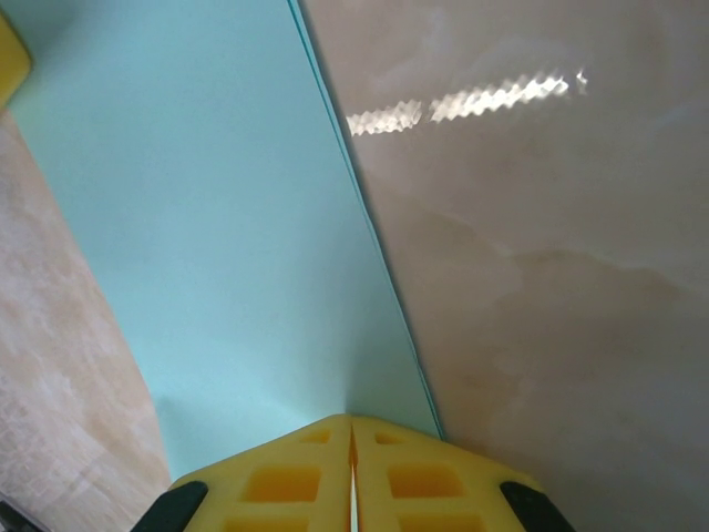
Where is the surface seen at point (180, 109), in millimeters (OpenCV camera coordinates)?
(-31, -29, 78)

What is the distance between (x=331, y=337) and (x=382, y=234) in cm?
2.4

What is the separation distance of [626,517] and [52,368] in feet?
0.667

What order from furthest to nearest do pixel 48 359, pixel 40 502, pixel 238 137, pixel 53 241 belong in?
1. pixel 40 502
2. pixel 48 359
3. pixel 53 241
4. pixel 238 137

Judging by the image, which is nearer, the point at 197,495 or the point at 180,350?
the point at 197,495

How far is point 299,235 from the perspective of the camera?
2.97 inches

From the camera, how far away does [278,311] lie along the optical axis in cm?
8.7

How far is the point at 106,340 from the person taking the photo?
13.9 cm

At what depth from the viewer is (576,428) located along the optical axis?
0.064 meters

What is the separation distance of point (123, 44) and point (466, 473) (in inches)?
3.70

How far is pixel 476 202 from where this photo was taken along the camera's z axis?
58mm

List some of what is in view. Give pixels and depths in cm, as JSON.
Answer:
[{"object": "paper", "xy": [222, 222], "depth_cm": 8.5}]

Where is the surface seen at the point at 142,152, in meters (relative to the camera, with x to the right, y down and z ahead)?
(-0.043, -0.024, 0.088)

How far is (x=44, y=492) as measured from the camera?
0.994 ft

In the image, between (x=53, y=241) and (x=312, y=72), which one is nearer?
(x=312, y=72)

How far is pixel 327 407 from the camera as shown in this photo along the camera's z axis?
0.091m

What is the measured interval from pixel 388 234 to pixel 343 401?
39mm

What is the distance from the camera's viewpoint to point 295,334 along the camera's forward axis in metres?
0.087
